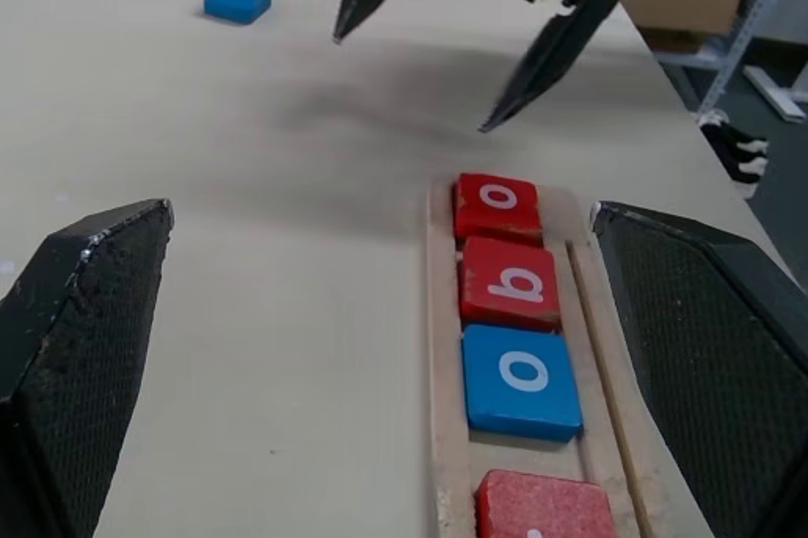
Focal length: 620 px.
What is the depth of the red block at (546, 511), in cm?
15.0
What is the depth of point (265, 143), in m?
0.267
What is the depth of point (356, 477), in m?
0.160
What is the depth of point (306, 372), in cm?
18.3
